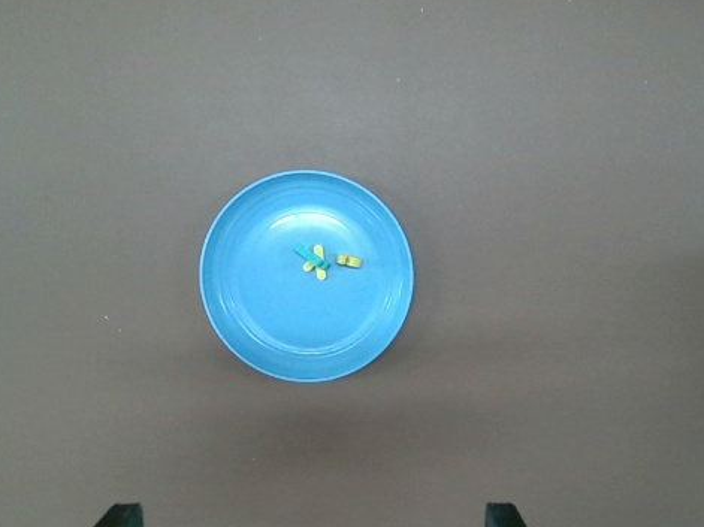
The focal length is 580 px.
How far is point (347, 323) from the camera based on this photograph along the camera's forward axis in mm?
555

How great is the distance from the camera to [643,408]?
22.55 inches

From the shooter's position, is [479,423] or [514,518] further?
[479,423]

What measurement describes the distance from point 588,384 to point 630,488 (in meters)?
0.122

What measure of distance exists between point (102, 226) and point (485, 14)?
1.344 ft

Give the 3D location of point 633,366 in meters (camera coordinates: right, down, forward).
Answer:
(0.280, 0.103, 0.569)

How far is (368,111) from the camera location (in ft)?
1.802

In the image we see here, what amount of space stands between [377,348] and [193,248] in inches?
7.90

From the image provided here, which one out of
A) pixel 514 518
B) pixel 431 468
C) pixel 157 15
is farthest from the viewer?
pixel 431 468

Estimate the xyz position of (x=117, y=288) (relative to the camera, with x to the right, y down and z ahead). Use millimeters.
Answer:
(-228, 25, 562)

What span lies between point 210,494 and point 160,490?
0.166 feet

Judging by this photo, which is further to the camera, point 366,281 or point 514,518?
point 366,281

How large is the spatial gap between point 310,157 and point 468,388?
27.4cm

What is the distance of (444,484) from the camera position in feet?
1.896

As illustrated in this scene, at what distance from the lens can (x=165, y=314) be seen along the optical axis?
1.850ft

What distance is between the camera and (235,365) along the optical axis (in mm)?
568

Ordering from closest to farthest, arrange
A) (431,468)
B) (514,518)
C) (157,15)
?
(514,518) → (157,15) → (431,468)

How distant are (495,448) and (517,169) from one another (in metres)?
0.278

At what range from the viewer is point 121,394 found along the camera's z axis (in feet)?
1.871

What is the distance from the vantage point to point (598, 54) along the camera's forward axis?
21.47 inches

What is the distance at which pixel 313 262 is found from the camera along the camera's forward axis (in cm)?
54.7

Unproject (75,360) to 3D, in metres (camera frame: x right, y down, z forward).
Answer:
(-0.274, 0.097, 0.567)
